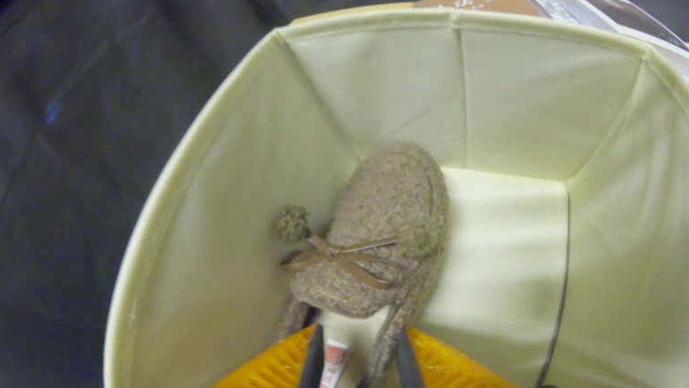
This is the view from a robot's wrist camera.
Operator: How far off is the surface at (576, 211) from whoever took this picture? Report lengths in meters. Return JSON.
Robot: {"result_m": 0.158}
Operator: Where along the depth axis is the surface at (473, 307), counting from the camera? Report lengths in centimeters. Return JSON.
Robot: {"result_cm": 17.6}
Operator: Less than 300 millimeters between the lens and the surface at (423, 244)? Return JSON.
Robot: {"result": true}
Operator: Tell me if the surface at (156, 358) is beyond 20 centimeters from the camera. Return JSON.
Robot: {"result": false}
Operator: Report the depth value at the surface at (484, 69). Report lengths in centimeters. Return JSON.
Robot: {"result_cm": 12.4}
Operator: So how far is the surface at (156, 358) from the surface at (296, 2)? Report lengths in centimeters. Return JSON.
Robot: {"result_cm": 86.3}
